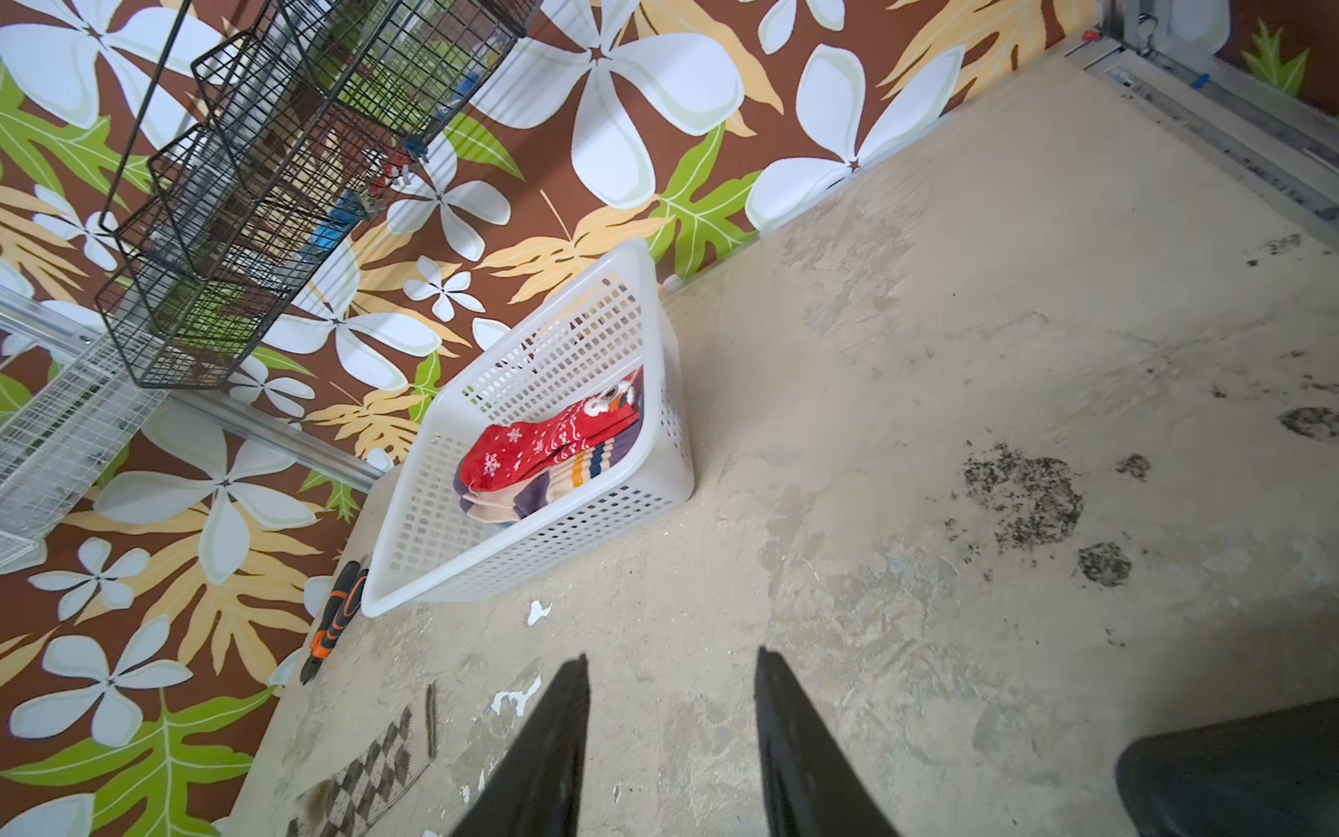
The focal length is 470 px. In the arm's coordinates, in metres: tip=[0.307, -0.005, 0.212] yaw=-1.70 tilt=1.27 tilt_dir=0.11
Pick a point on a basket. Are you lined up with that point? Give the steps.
Basket: at (597, 333)
Where the gripper would land, going straight down: (929, 787)
Offset right in the image ≈ -0.198 m
Offset up in the image ≈ 0.379 m
Image right, in the arm's axes = (cos(yaw), sin(yaw)) = (cos(-1.70), sin(-1.70)) = (-0.129, -0.992)
Image up, in the arm's axes = (-sin(yaw), cos(yaw)) = (0.992, -0.129)
Move = offset right * image right + offset up * image up = -0.198 * (-0.129, -0.992) + 0.379 * (0.992, -0.129) = (0.402, 0.148) m
Target = tip + move = (0.307, -0.005) + (0.402, 0.148) = (0.709, 0.143) m
Length of the move = sqrt(0.402^2 + 0.148^2) = 0.428 m
Lined up (within 0.02 m)? 0.428 >= 0.02, so no
